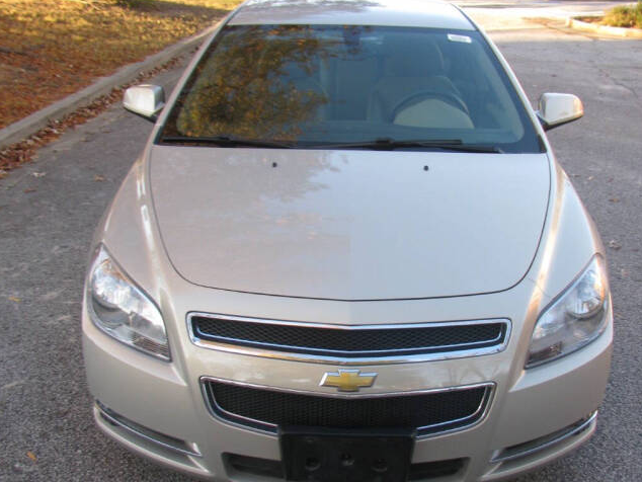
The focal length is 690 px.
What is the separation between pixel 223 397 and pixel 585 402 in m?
1.20

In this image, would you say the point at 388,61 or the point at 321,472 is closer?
the point at 321,472

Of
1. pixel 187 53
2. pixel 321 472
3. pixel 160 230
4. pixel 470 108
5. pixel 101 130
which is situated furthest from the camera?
pixel 187 53

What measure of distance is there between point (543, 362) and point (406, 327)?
0.48m

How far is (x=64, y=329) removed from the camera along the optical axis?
3557mm

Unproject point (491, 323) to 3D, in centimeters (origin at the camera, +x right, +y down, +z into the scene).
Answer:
(53, 25, 212)

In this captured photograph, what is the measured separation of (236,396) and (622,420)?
179 centimetres

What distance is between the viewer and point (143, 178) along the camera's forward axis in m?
2.93

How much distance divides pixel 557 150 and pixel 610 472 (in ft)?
16.4

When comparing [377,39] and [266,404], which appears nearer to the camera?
[266,404]

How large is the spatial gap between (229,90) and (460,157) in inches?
48.2

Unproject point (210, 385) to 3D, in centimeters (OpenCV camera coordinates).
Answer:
(-34, 44, 210)

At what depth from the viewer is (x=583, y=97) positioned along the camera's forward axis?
9487 mm

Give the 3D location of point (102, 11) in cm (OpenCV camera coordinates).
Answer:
(-445, -468, 1425)

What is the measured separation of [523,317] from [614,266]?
2659 mm

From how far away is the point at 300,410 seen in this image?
2064 millimetres

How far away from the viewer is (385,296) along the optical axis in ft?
7.02

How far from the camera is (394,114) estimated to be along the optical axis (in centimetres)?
339

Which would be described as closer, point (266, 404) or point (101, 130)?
point (266, 404)

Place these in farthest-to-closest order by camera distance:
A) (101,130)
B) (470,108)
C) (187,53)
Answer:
1. (187,53)
2. (101,130)
3. (470,108)

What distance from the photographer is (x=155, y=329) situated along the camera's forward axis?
2.21 m

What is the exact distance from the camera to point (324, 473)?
6.82 ft

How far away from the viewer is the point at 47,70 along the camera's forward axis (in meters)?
9.52
